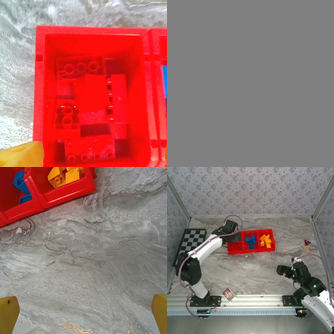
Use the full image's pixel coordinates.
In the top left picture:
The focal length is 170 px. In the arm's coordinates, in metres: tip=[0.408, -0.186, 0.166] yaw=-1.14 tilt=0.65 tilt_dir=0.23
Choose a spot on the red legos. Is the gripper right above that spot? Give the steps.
Red legos: pixel (91, 97)
Where the gripper would land: (88, 132)
Gap right in the picture ≈ 0.002 m
Gap up in the picture ≈ 0.043 m
Picture right, in the arm's axes = (cos(yaw), sin(yaw)) = (cos(-1.14), sin(-1.14)) = (0.418, -0.909)
Picture up, in the arm's axes = (-sin(yaw), cos(yaw)) = (0.909, 0.418)
Move = gap right · picture right + gap up · picture up = 0.002 · (0.418, -0.909) + 0.043 · (0.909, 0.418) = (0.040, 0.016) m
New position = tip + move = (0.408, -0.186) + (0.040, 0.016) = (0.448, -0.170) m
Length of the move = √(0.040² + 0.016²) = 0.043 m
Lined up (within 0.02 m)? 0.043 ≥ 0.02, so no
